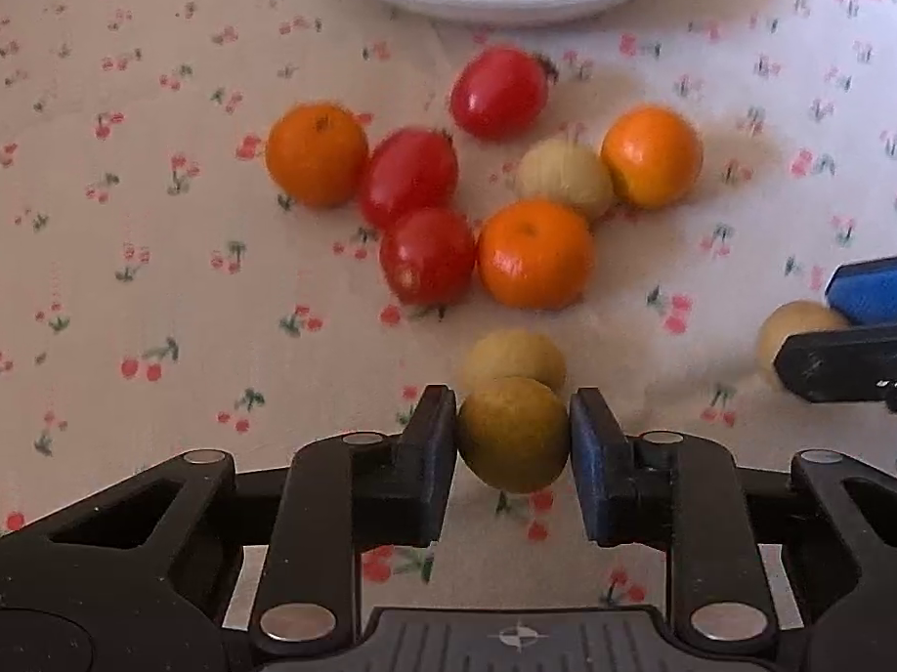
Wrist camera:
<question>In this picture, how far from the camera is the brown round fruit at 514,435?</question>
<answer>Around 142 mm.</answer>
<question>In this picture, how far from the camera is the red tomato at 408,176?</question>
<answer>Around 221 mm.</answer>
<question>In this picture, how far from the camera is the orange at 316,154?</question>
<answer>Around 221 mm.</answer>
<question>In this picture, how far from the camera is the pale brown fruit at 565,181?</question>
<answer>Around 224 mm.</answer>
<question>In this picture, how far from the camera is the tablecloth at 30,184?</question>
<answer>Around 231 mm.</answer>
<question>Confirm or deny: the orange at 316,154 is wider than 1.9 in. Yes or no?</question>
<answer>no</answer>
